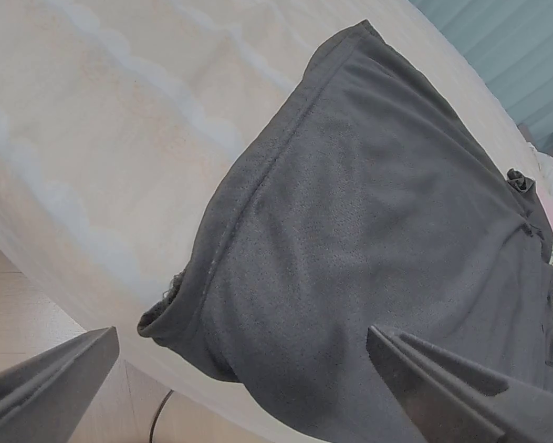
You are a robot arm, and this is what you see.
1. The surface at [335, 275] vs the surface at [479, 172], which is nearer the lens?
The surface at [335, 275].
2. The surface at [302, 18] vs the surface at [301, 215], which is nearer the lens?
The surface at [301, 215].
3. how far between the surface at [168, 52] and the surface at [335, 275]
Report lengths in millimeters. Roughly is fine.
~151 mm.
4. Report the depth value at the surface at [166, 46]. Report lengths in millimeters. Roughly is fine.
~132 mm.
